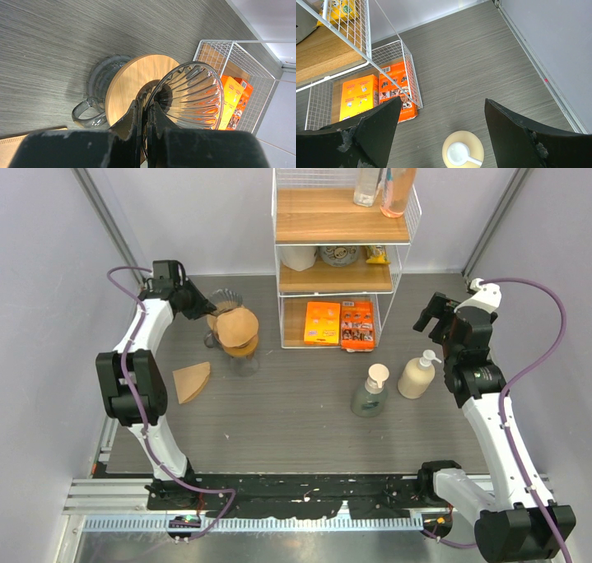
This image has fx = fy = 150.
### Along the viewing direction, how far away is the orange boxes seen at <360, 98>?
42.5 cm.

### In which direction and by how much should the end effector translate sideways to align with the orange boxes seen at <360, 98>?
23.6 cm to the left.

